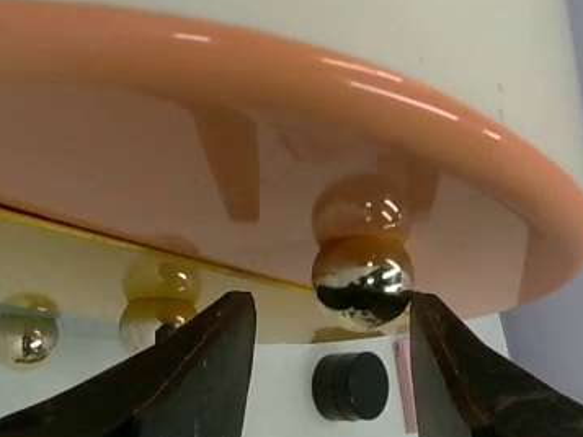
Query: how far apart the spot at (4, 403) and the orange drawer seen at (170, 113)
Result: 24.2 cm
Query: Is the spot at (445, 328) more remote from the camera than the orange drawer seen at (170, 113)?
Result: yes
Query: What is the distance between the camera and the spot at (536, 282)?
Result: 16.9 cm
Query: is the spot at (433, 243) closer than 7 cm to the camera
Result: no
